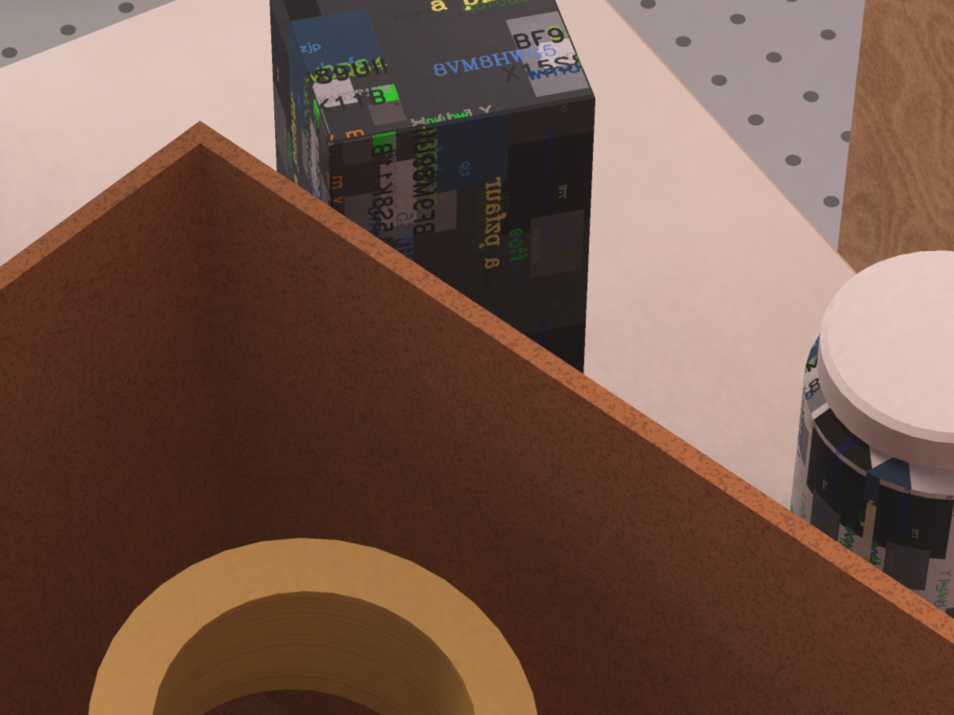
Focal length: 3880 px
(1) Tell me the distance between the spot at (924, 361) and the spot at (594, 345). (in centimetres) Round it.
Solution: about 18 centimeters
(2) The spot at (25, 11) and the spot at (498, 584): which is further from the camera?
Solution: the spot at (25, 11)
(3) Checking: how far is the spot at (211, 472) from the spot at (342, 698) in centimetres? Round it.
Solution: about 8 centimeters
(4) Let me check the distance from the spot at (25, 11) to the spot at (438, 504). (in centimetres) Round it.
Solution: about 177 centimeters
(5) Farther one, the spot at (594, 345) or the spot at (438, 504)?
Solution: the spot at (594, 345)
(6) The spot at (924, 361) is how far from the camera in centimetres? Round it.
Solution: about 108 centimeters
